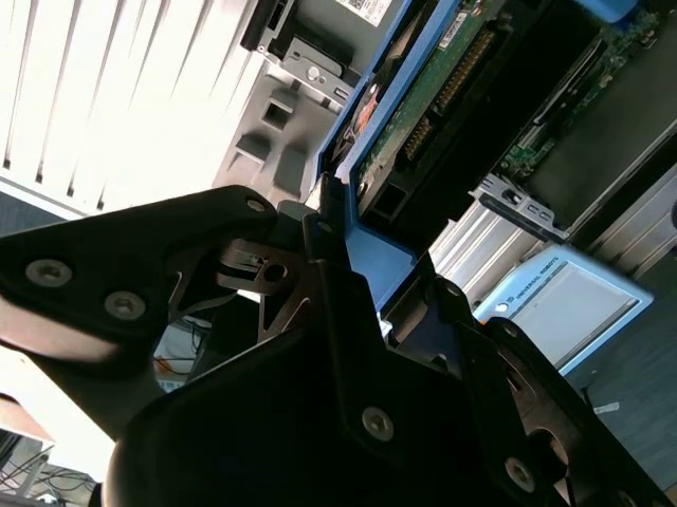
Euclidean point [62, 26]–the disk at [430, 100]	0.504 meters
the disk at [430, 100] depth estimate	0.124 meters
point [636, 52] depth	0.447 meters
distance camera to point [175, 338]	1.582 meters
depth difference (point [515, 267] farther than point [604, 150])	0.167 meters
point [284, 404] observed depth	0.069 meters
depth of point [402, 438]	0.067 meters
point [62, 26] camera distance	0.451 meters
